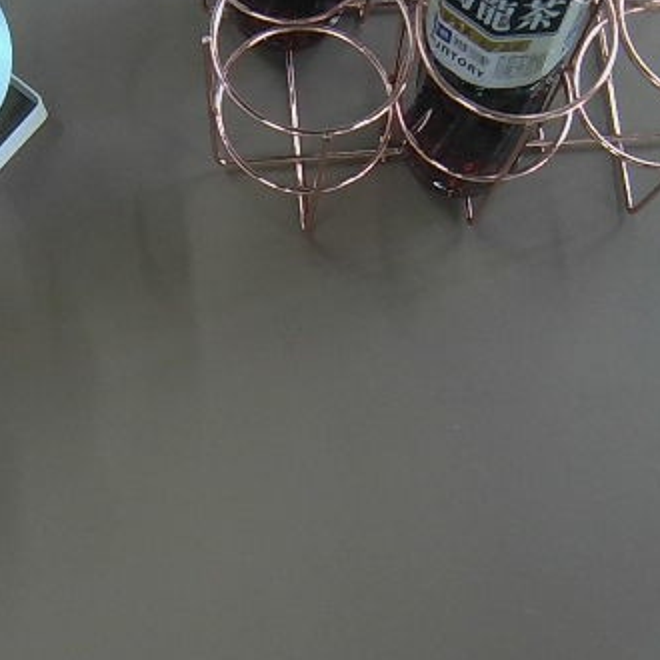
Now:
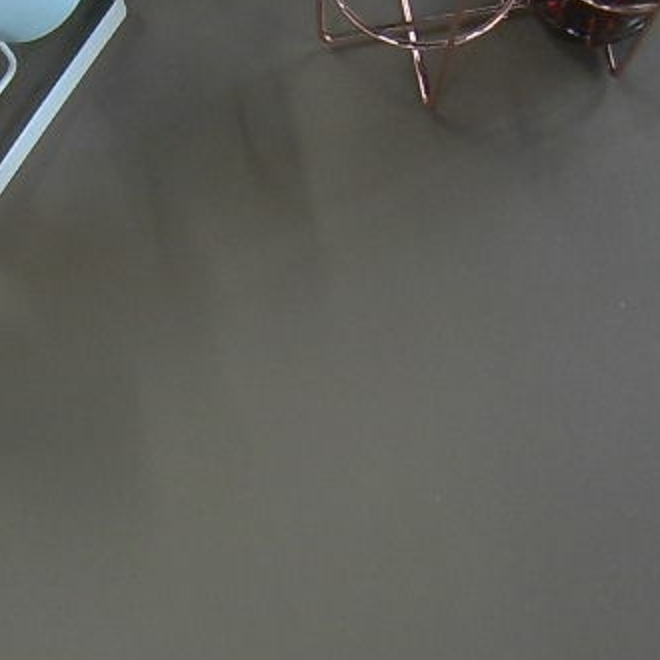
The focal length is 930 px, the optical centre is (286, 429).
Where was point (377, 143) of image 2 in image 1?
[258, 259]
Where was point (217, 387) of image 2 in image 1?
[90, 463]
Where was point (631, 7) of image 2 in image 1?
[477, 176]
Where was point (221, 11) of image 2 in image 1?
[132, 125]
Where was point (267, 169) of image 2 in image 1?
[157, 271]
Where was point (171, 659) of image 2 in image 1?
out of view
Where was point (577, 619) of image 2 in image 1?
out of view
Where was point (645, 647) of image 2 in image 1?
out of view
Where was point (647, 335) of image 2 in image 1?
[475, 454]
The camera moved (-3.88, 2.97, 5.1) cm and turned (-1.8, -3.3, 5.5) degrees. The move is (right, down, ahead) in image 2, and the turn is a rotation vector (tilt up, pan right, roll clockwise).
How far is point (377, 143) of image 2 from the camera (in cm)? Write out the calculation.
Match in image 1: (258, 259)
Lens distortion: small
Without the rotation = (258, 259) rotated by (1.8, 3.3, -5.5) degrees = (294, 230)
Parallax in y = 230 − 143 = 87 px
Pixels from centre = 230 − 429 = -199 px
Depth = (focal length × move down − pixels from centre × move ahead) ÷ parallax = (930 × 2.97 − (-199) × 5.1) ÷ 87 = (2762.1 − (-1014.9)) ÷ 87 = 3777 ÷ 87 = 43.4 cm
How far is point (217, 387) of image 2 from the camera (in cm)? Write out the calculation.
Match in image 1: (90, 463)
Lens distortion: small
Without the rotation = (90, 463) rotated by (1.8, 3.3, -5.5) degrees = (148, 449)
Parallax in x = 148 − 217 = -69 px
Pixels from centre = 148 − 286 = -138 px
Depth = (focal length × move right − pixels from centre × move ahead) ÷ parallax = (930 × (-3.88) − (-138) × 5.1) ÷ (-69) = (-3608.4 − (-703.8)) ÷ (-69) = -2904.6 ÷ (-69) = 42.1 cm
